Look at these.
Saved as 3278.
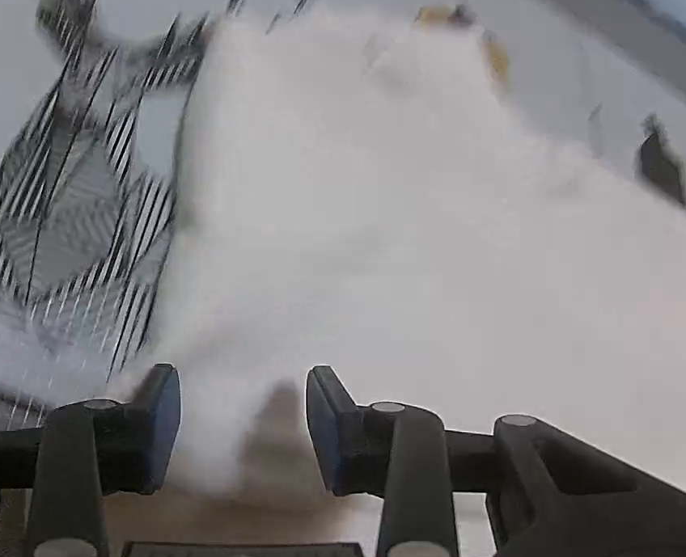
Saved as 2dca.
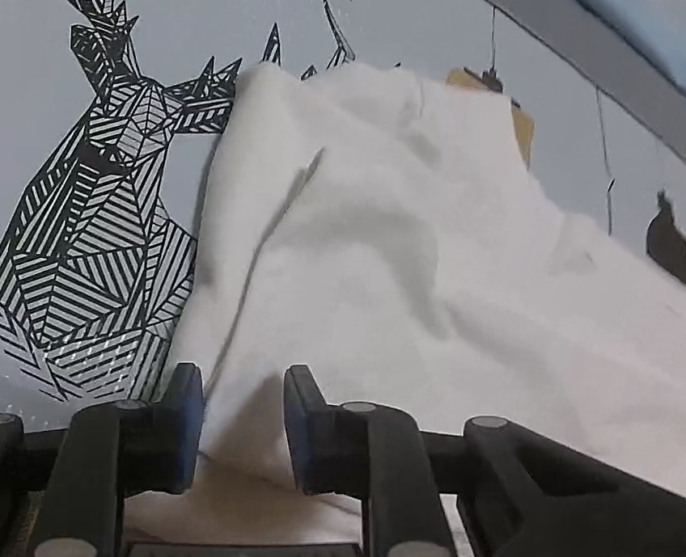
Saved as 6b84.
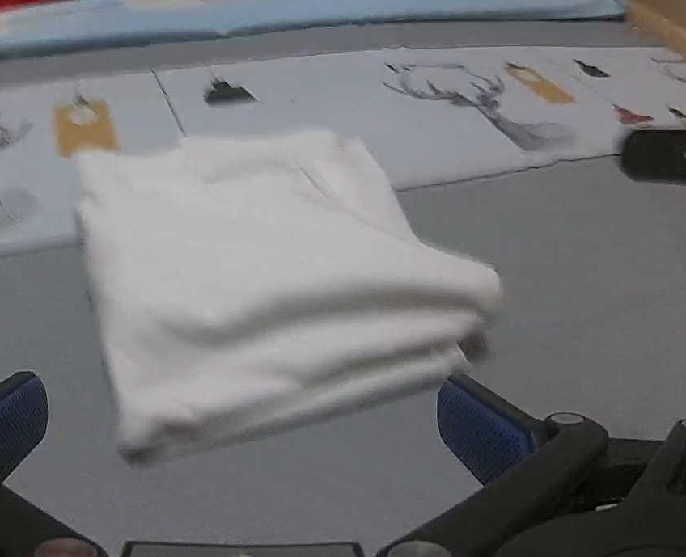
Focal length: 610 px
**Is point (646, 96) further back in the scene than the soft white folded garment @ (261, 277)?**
Yes

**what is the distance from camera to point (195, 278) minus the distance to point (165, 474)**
~5.2 centimeters

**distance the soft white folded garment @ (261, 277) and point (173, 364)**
~7.6 centimeters

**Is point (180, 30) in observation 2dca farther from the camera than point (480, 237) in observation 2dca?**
No

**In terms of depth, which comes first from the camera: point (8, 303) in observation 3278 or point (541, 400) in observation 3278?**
Point (8, 303) in observation 3278

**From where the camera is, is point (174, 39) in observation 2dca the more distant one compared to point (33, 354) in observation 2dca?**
Yes

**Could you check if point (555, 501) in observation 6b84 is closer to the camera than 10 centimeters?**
Yes

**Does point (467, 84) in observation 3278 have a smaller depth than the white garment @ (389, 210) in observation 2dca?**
No

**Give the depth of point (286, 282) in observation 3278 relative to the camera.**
~20.9 centimeters

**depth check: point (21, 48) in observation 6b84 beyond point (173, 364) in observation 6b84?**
Yes

